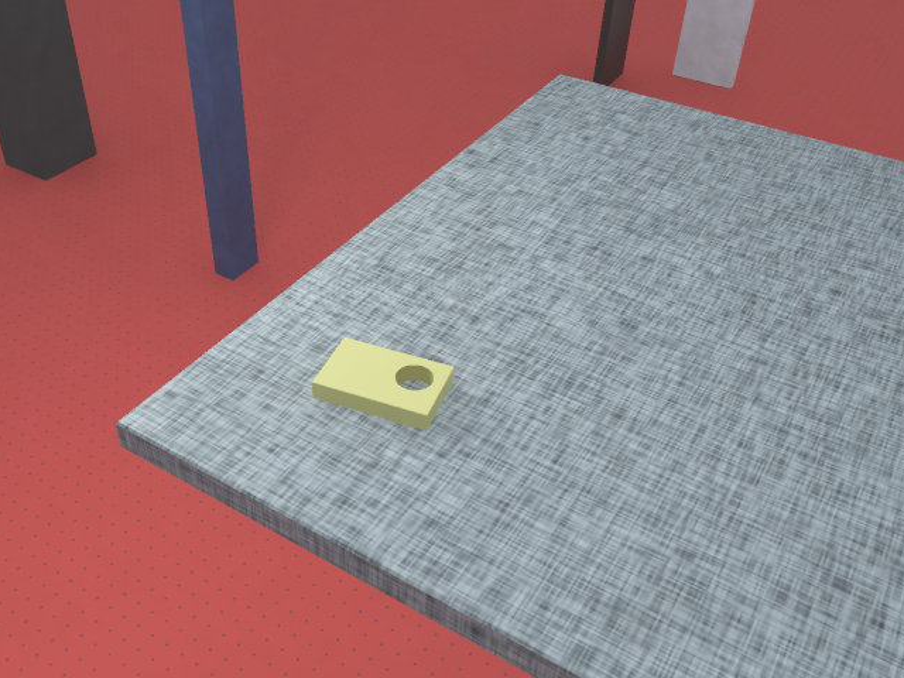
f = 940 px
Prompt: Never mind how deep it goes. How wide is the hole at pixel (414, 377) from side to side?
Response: 3.2 cm

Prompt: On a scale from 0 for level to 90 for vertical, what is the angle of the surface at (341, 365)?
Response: 0 deg

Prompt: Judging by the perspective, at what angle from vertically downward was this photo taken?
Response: 51 deg

